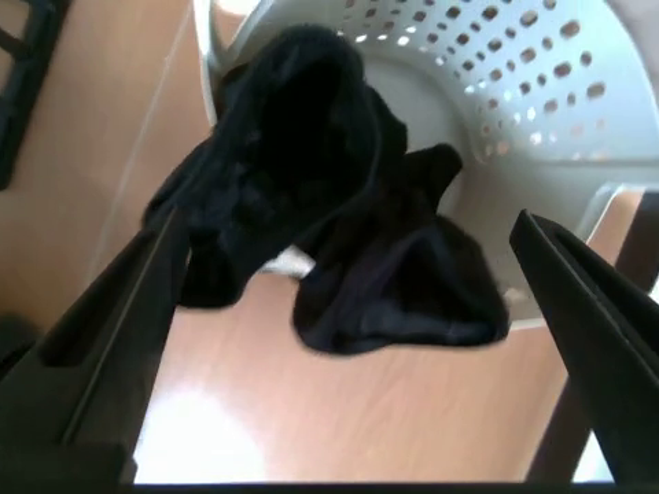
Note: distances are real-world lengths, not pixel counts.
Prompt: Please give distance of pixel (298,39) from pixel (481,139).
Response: approximately 0.448 metres

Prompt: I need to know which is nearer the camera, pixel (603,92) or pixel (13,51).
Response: pixel (603,92)

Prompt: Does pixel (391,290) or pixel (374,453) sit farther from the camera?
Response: pixel (374,453)

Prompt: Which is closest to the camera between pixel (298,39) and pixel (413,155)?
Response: pixel (298,39)

